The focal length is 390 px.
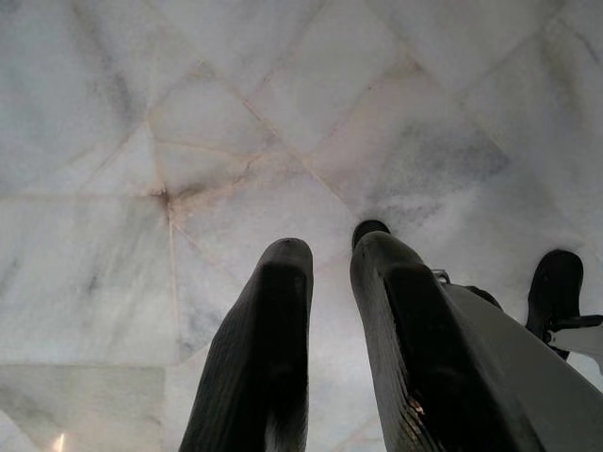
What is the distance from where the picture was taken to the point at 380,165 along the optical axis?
63.9cm

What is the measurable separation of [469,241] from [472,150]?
0.151 meters

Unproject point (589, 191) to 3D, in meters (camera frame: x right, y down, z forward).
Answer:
(0.465, -0.055, 0.615)

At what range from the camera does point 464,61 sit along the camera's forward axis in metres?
0.617

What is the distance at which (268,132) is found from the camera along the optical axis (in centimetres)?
65.2

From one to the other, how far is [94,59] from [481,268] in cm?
76.4

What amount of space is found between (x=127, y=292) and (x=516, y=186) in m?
0.700

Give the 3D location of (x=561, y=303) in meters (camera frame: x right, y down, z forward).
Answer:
(0.408, 0.124, 0.598)

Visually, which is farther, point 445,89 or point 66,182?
point 66,182

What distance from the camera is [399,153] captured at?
636mm

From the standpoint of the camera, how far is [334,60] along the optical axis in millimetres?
634

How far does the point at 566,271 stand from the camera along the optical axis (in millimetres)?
609

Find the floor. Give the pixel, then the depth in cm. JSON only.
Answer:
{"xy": [284, 123], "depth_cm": 64.9}

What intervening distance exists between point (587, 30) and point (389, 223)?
43.5 cm

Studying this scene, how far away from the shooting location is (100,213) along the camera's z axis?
693mm

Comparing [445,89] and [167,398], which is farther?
[167,398]

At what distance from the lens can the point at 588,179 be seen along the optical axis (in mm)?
614
